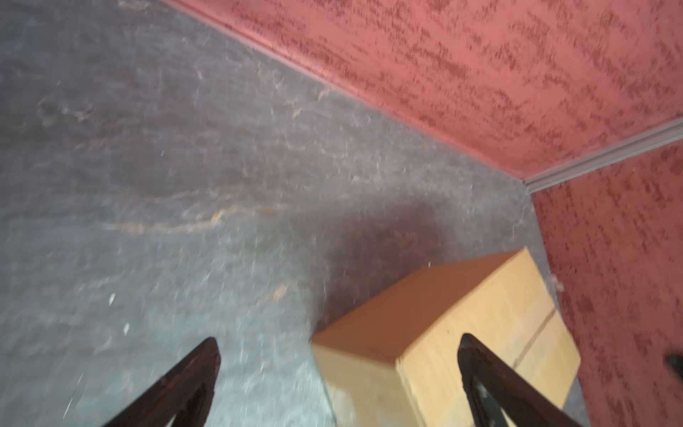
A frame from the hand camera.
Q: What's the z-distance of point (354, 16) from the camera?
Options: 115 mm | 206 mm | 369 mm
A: 369 mm
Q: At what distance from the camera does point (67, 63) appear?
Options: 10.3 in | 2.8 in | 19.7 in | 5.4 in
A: 10.3 in
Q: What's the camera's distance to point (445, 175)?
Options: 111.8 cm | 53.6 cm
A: 53.6 cm
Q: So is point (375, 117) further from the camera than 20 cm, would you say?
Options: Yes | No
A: Yes
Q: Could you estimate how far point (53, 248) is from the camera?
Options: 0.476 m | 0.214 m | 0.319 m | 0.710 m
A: 0.214 m
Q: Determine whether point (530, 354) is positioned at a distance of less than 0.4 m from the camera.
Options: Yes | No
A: Yes
